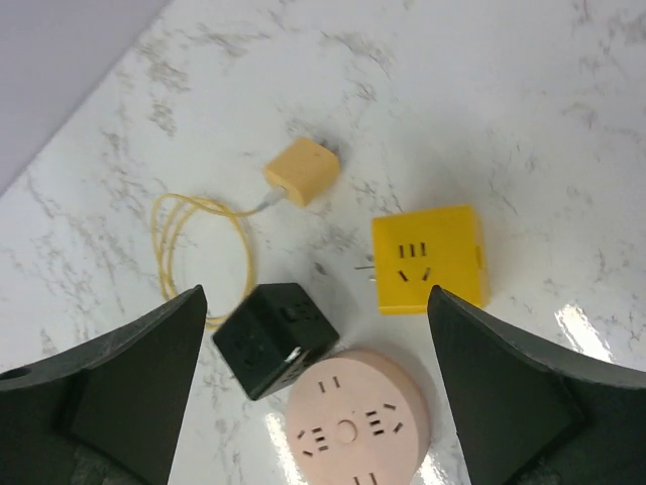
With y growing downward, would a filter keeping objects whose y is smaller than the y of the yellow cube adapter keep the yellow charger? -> Yes.
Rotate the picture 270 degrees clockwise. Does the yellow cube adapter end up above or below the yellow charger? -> Above.
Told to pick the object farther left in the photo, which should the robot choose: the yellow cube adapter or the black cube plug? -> The black cube plug.
